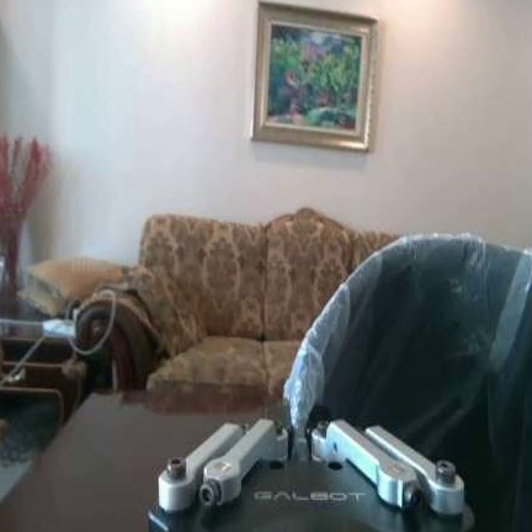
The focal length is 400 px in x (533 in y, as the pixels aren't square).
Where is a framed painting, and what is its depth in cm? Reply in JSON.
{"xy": [315, 56], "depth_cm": 264.2}
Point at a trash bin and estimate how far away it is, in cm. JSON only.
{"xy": [490, 355], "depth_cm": 26.8}
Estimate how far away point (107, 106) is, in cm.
257.4
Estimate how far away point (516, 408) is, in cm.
26.9
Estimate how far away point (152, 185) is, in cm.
262.7
